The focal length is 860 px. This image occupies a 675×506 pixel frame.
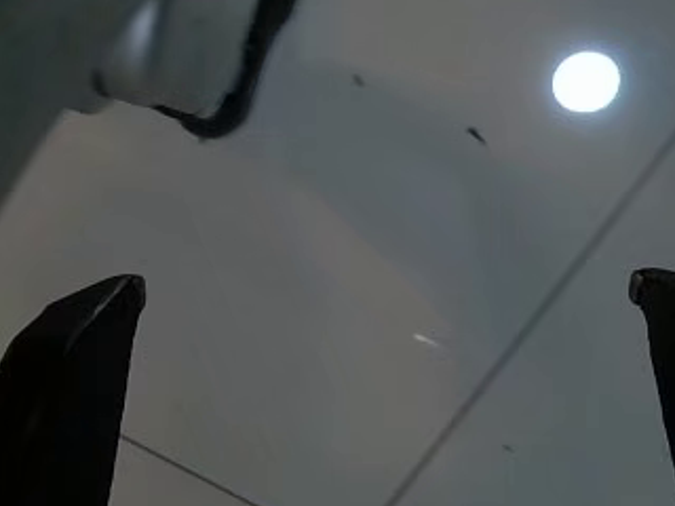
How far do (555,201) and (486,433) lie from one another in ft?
0.656

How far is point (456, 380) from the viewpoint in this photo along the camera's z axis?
0.683 m

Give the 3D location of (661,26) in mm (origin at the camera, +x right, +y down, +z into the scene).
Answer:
(219, -154, 570)

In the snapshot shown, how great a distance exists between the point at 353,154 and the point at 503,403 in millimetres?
235

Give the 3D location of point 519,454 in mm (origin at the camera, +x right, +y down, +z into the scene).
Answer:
(144, 158, 707)

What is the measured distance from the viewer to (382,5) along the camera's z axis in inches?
22.26

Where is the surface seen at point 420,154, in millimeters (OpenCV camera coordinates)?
(59, -71, 609)

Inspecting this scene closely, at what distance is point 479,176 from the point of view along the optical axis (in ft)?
2.013

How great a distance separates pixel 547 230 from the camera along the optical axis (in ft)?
2.069

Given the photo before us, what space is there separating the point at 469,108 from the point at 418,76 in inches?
1.67

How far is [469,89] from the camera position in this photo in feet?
1.934

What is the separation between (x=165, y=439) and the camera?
0.713 m

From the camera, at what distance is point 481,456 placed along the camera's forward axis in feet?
2.329

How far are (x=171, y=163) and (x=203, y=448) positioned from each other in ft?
0.798

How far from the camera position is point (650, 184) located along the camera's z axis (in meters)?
0.614

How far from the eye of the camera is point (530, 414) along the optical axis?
69.3 centimetres

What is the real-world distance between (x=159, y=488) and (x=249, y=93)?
1.139ft
